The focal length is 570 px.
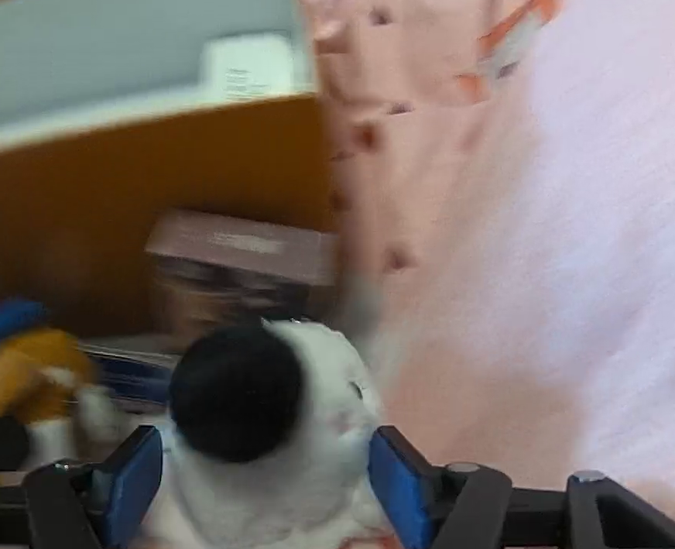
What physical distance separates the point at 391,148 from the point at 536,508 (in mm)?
201

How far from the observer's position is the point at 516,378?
6.42 inches

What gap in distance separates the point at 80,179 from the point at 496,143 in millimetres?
147

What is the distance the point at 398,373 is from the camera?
0.657ft

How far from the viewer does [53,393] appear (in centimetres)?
19.4

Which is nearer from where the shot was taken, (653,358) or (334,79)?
(653,358)

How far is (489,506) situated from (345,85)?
28.2cm

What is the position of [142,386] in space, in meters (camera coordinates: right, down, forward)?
(-0.082, 0.047, 0.232)

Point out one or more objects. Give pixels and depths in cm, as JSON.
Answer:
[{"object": "orange box", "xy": [29, 200], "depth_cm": 18.5}, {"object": "bear", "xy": [22, 370], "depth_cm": 18.6}, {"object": "small brown box", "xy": [246, 269], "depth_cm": 18.3}, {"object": "black ear", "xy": [269, 424], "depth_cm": 12.7}, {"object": "paper slip", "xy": [246, 72], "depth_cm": 33.6}]

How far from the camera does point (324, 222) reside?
8.35 inches

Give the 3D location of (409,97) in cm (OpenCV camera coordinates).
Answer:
(4.0, -9.4, 29.8)

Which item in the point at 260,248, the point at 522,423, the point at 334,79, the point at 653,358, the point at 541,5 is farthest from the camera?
the point at 334,79

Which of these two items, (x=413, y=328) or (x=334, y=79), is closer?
(x=413, y=328)

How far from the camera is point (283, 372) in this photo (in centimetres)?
13.0

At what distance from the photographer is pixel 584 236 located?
150 mm

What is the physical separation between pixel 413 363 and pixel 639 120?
107 mm

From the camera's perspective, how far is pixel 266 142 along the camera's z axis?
0.595 ft

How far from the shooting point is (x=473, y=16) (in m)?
0.286
